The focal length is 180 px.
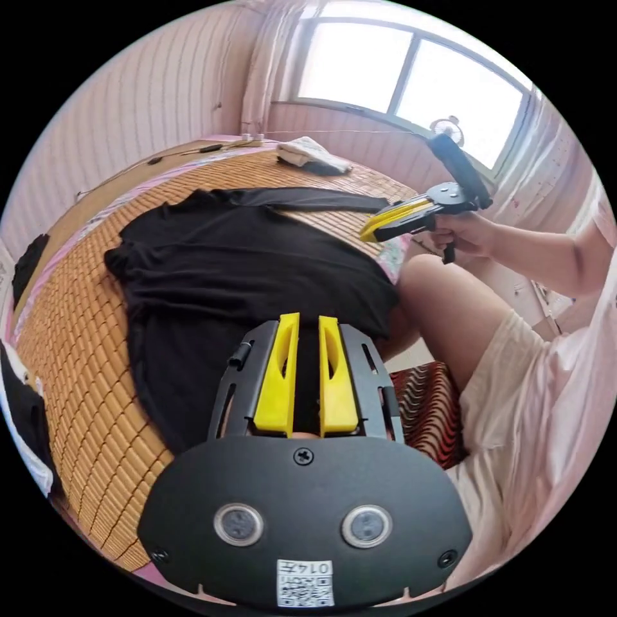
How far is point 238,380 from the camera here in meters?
0.07

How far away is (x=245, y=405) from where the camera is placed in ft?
0.21

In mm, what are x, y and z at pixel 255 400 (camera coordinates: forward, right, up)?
(67, -23, -34)

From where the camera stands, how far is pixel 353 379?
77mm

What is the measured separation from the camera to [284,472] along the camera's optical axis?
0.04 meters

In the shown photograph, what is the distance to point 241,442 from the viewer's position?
0.155 ft

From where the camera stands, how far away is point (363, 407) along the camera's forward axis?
65 mm

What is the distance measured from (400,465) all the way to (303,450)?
0.03 meters

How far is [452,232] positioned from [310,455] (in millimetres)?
253

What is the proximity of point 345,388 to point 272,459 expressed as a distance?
4.2cm

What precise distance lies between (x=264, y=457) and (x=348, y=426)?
3.2 centimetres

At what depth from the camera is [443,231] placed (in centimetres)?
16.9

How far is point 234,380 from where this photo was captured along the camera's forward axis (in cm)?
7.4

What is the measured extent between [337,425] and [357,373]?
1.06 inches

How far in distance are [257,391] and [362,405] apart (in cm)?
4.4

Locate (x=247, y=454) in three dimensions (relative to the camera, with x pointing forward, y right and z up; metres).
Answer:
(0.044, -0.020, -0.043)

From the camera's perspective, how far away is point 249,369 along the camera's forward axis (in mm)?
80

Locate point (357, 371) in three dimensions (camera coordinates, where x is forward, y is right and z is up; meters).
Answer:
(0.080, 0.020, -0.026)
